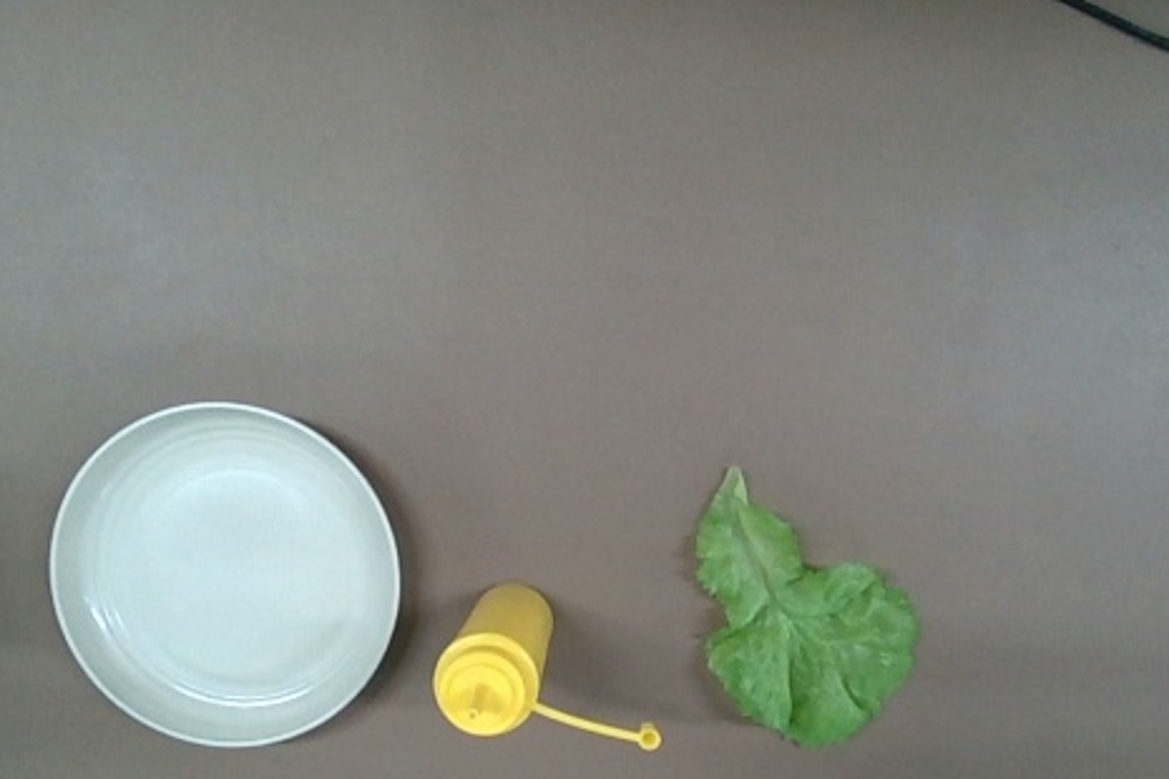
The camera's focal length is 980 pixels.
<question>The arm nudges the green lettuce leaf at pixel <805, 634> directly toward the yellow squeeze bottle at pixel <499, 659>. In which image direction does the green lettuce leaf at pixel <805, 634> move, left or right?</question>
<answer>left</answer>
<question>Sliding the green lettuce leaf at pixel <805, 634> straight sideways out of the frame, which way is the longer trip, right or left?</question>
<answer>left</answer>
